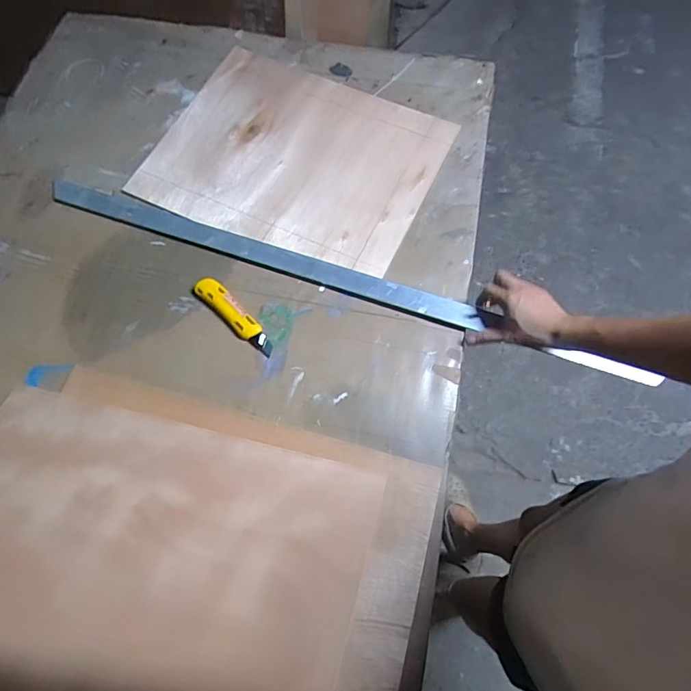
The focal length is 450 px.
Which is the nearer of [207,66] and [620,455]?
[207,66]

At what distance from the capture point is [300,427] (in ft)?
2.105

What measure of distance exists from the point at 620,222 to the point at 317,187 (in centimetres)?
143.6

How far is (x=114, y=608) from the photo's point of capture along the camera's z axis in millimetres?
475

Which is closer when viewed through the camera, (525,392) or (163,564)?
(163,564)

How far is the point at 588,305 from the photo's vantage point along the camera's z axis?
1649 mm

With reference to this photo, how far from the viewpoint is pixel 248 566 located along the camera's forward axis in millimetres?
487

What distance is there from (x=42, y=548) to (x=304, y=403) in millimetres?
352

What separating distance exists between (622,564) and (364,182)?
2.150 feet

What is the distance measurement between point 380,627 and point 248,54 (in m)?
1.018

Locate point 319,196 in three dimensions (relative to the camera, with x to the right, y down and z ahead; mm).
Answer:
(-46, -259, 788)

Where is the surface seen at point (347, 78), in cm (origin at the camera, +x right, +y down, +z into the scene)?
(0.3, -52.2, 88.5)

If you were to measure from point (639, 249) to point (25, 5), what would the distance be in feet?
7.728

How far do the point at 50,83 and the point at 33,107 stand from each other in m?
0.058

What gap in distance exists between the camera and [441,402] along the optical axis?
2.163 ft

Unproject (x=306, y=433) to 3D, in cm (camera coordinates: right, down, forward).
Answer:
(-5.4, 12.4, 63.9)

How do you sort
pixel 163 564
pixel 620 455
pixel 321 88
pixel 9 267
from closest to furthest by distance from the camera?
1. pixel 163 564
2. pixel 9 267
3. pixel 321 88
4. pixel 620 455

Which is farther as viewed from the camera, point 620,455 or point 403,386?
point 620,455

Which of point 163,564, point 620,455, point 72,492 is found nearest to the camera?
point 163,564

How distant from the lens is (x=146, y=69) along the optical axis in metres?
0.913

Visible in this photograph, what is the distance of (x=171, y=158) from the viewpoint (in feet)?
2.690

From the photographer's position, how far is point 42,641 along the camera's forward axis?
460mm

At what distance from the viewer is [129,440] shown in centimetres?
58.3
